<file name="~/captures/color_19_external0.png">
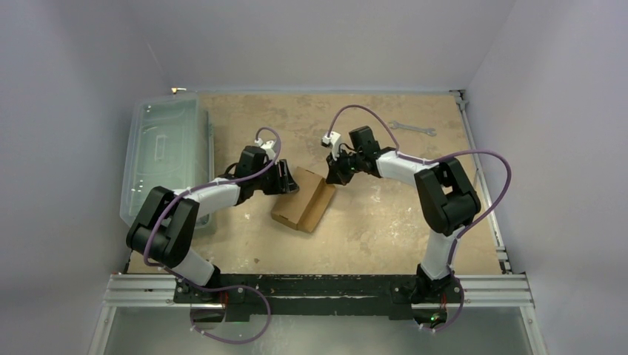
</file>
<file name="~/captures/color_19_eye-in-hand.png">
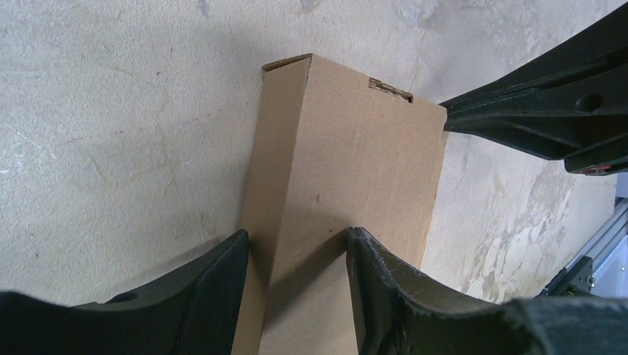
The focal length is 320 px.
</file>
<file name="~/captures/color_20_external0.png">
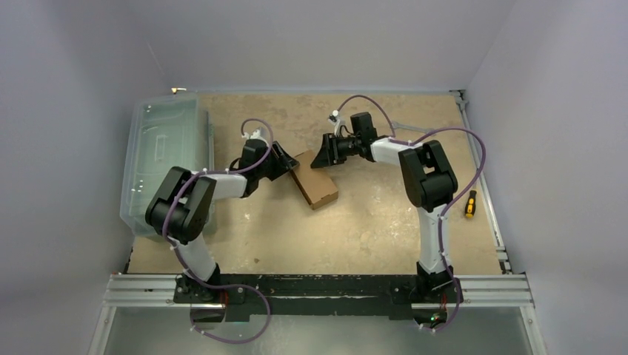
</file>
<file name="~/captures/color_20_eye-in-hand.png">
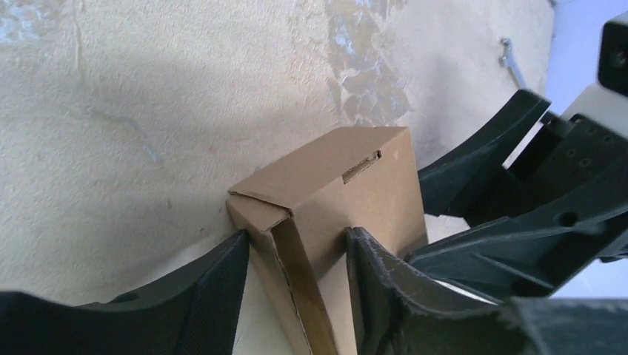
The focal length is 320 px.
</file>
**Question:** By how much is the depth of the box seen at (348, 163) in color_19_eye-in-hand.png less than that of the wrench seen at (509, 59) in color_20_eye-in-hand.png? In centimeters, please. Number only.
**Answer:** 28.7

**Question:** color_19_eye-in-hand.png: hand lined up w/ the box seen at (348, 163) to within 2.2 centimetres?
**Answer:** nope

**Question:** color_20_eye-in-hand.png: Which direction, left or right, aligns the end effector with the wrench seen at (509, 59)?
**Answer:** right

